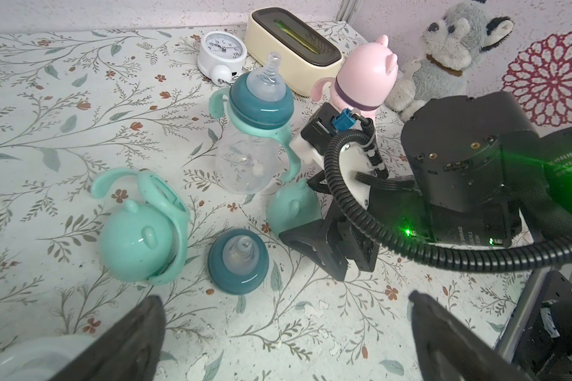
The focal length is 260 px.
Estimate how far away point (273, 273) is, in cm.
30.3
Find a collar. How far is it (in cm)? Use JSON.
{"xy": [450, 71], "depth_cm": 51.2}
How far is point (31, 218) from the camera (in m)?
0.26
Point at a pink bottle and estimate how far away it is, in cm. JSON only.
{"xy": [363, 82], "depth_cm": 29.8}
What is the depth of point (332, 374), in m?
0.26
